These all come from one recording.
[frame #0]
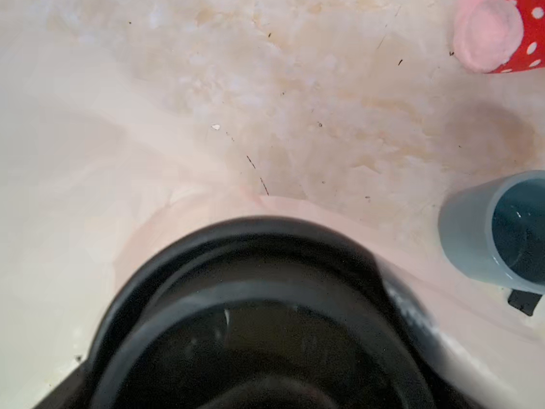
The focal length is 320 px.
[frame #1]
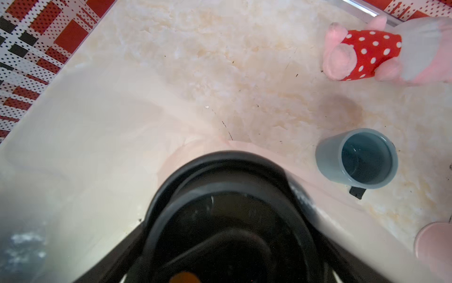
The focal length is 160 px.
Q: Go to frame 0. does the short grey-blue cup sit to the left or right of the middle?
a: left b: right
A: b
